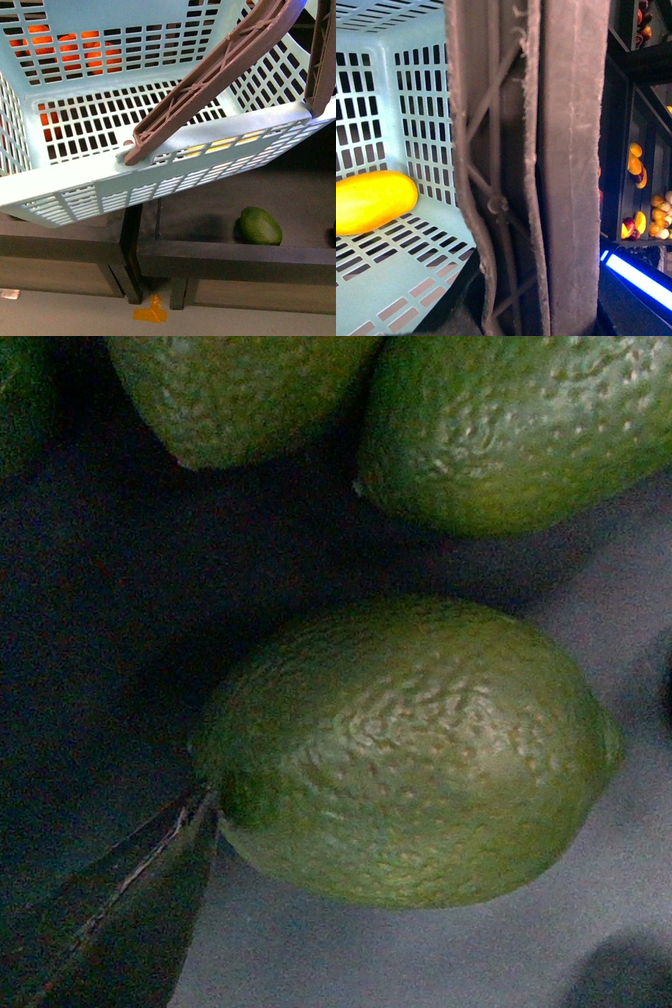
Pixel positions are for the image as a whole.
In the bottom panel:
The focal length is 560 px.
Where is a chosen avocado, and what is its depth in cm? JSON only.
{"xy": [408, 748], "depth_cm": 9.2}
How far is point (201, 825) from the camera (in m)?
0.089
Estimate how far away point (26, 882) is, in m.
0.157
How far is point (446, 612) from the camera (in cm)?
10.6
